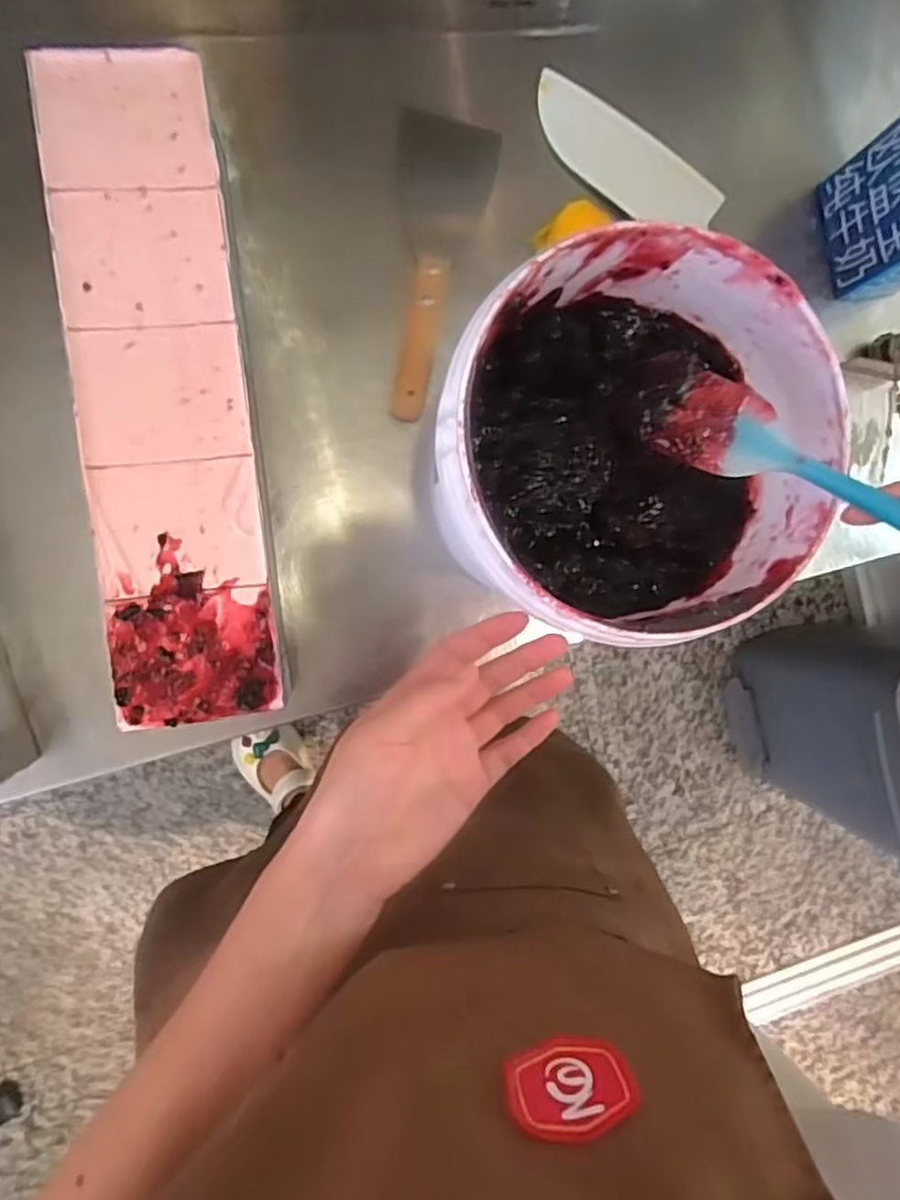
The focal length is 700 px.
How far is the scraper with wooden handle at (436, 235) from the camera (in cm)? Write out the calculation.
Edges: (438, 114), (414, 423)
Actual span ≈ 22.2 cm
Apparent span = √((438 - 414)² + (423 - 114)²) = 310 px
Distance = focal length · actual span / apparent span = 700 · 22.2 / 310 = 50.1 cm
